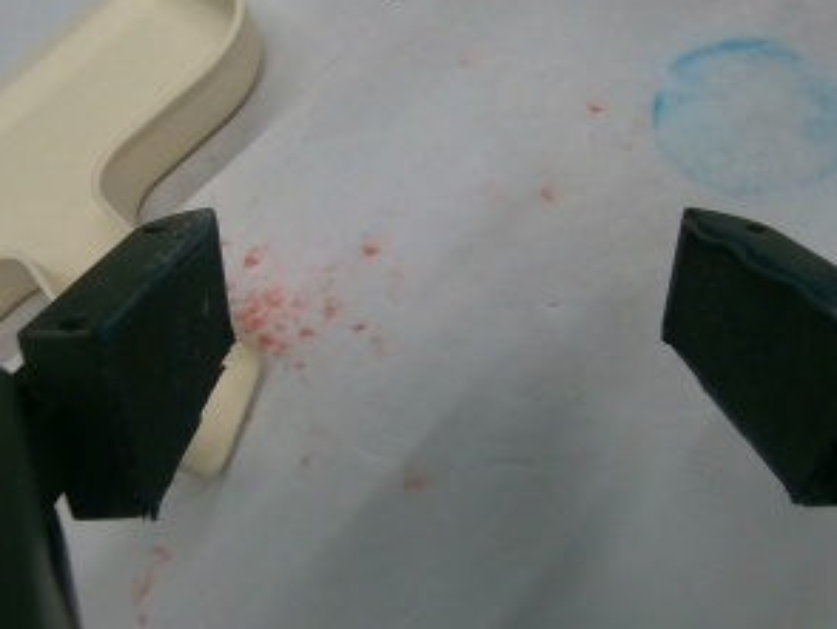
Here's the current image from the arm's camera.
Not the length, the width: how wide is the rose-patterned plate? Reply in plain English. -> I can't see the rose-patterned plate here.
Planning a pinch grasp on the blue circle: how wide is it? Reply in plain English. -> The blue circle has a width of 0.046 meters.
